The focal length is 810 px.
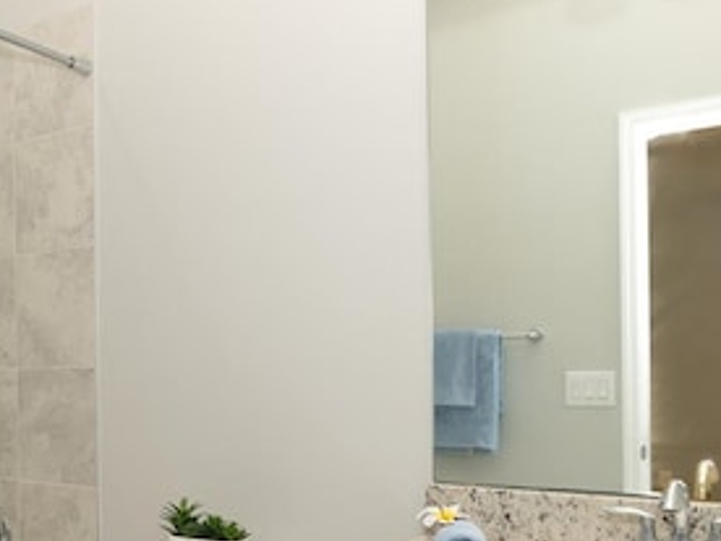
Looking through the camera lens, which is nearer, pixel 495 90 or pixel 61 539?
pixel 495 90

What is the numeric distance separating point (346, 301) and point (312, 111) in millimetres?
417

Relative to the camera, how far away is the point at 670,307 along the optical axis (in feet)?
4.77

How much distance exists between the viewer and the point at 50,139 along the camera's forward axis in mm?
2152

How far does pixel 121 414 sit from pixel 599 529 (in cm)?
115

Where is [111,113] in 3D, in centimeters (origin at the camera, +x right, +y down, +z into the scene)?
(-64, -39, 206)

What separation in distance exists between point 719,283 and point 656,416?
9.5 inches

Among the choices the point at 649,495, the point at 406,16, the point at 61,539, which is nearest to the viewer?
the point at 649,495

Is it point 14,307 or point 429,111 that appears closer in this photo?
point 429,111

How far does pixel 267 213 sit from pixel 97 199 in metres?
0.52

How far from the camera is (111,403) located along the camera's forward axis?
1.99 m

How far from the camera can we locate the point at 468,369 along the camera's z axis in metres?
1.58

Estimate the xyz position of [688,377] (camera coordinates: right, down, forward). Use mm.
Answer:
(543, 186, 1432)

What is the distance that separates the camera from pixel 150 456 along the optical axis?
6.28 feet

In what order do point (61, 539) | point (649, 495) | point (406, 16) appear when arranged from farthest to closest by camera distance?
point (61, 539), point (406, 16), point (649, 495)

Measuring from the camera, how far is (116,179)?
203cm

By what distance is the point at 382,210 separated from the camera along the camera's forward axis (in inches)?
66.6

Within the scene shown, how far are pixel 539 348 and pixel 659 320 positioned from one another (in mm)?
208

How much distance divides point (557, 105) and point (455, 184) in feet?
0.73

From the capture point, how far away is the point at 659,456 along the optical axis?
4.70 ft

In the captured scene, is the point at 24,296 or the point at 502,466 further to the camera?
the point at 24,296

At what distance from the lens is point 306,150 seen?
1.78 meters

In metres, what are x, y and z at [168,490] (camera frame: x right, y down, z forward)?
(-0.46, 0.53, 1.88)
